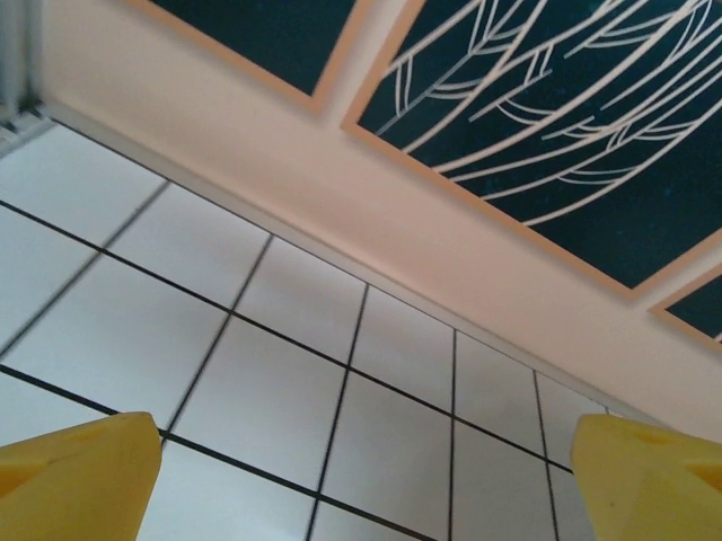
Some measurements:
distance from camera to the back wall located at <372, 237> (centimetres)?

About 43.8 cm from the camera.

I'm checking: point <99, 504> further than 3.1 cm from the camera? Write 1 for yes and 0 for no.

1

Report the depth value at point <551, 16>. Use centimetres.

That's 29.8 cm.

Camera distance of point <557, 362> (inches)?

It's 19.3 in away.

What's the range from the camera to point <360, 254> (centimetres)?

Point <360, 254> sits about 44.5 cm away.

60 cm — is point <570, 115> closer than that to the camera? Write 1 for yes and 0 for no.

1

